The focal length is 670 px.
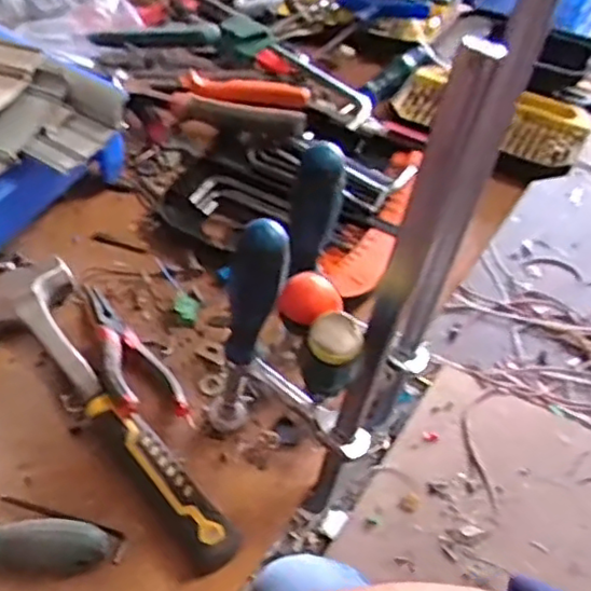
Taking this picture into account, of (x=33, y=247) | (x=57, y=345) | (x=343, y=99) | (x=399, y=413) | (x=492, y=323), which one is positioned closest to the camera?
(x=57, y=345)

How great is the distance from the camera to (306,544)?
111.9cm

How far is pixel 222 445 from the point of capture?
491mm

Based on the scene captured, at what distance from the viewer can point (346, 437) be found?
0.417 meters

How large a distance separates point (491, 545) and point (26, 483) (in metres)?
0.873

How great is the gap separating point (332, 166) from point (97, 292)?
0.252 m

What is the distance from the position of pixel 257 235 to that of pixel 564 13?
1.778m

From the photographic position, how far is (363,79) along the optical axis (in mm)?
797

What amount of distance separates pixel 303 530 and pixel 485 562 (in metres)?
0.295

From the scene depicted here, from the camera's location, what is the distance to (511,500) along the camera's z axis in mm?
1162

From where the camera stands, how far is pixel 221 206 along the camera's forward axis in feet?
2.085

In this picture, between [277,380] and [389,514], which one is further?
[389,514]

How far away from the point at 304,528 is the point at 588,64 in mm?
772

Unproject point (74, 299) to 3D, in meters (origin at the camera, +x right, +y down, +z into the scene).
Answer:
(-0.190, 0.003, 0.567)

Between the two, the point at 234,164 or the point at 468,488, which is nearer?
the point at 234,164

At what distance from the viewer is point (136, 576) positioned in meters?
0.419

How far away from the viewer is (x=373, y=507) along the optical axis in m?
1.158

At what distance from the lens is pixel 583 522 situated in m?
1.134

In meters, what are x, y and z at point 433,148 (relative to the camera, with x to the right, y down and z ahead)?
(0.050, -0.054, 0.281)

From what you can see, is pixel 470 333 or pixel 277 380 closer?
pixel 277 380

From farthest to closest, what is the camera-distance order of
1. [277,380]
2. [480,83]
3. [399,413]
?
[399,413]
[277,380]
[480,83]

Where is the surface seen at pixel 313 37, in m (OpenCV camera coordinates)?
(0.013, -0.274, 0.794)

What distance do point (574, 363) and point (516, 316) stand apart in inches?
5.66
